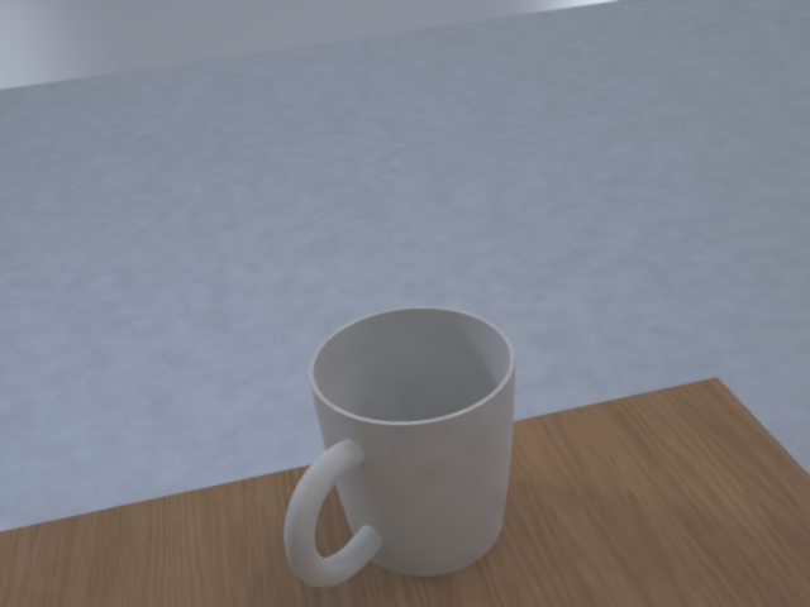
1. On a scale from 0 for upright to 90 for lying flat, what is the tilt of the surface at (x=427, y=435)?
around 1 deg
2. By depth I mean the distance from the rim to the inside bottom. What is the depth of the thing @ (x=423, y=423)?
around 7.5 cm
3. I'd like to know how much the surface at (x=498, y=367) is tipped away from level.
around 88 deg
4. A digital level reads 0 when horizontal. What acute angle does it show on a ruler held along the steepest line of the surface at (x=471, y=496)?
around 85 deg
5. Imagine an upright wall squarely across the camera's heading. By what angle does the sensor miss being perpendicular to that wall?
around 59 deg
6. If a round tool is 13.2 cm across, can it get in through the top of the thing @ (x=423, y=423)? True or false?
false
